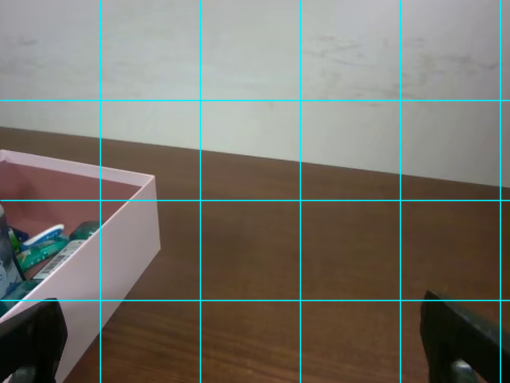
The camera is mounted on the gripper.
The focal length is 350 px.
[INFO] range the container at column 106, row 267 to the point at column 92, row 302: 3 cm
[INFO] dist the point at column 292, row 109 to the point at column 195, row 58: 19 cm
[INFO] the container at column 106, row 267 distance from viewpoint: 28 cm
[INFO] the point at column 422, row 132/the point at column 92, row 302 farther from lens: the point at column 422, row 132
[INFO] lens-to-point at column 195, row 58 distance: 57 cm
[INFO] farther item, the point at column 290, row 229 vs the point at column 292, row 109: the point at column 292, row 109
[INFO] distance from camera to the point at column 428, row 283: 37 cm
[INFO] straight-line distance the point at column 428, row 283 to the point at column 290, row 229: 16 cm
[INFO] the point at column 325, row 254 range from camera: 40 cm
